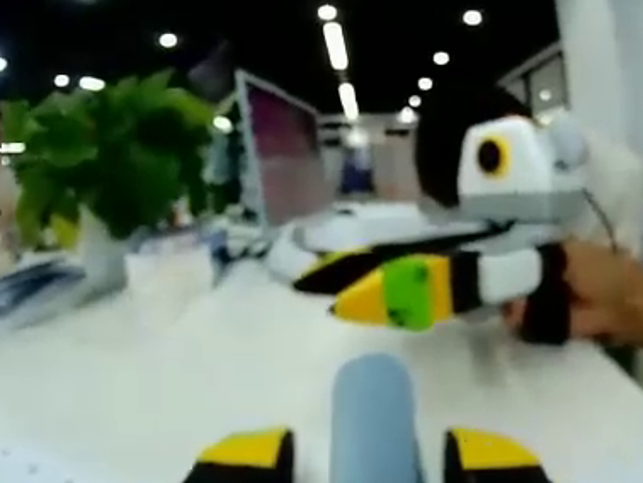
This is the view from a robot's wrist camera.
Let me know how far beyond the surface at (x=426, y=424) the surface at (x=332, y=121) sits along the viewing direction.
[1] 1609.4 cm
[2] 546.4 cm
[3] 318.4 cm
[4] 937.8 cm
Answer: 2
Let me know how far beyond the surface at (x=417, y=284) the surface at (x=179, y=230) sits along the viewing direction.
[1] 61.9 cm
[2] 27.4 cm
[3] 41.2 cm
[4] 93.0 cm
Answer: 2
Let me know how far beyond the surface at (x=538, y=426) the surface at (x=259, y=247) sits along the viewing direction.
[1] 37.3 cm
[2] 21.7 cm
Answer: 1
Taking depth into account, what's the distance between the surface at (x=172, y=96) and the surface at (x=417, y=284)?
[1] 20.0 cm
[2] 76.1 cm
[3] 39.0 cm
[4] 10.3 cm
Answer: 3
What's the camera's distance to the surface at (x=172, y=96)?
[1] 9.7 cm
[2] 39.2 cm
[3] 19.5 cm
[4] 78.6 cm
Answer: 2
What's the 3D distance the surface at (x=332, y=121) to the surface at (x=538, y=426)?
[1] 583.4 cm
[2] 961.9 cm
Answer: 1
